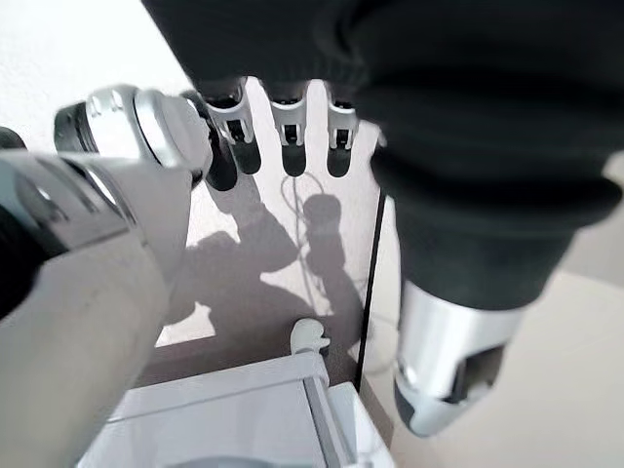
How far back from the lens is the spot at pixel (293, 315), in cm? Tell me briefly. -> The estimated depth of the spot at pixel (293, 315) from the camera is 83.7 centimeters.
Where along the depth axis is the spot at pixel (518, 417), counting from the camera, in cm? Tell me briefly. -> The camera sees the spot at pixel (518, 417) at a depth of 43.3 centimeters.
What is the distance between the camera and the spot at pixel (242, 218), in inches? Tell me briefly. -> Measured from the camera, the spot at pixel (242, 218) is 28.4 inches away.
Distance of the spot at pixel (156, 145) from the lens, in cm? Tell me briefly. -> From where the picture was taken, the spot at pixel (156, 145) is about 26.5 centimeters away.
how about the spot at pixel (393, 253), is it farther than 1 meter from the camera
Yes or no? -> no
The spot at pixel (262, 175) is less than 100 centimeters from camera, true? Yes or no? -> yes
